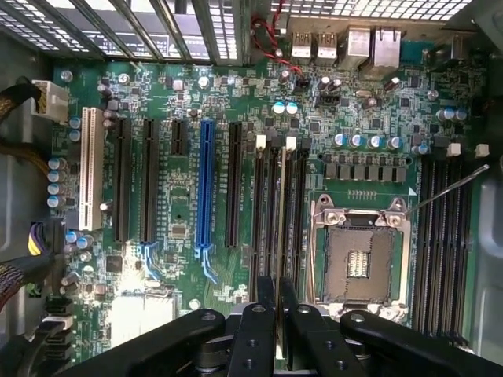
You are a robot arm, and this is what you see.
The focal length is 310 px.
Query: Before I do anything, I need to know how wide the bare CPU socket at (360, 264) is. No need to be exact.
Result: The bare CPU socket at (360, 264): about 5 cm.
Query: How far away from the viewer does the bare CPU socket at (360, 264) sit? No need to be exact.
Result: Looks like 23 cm.
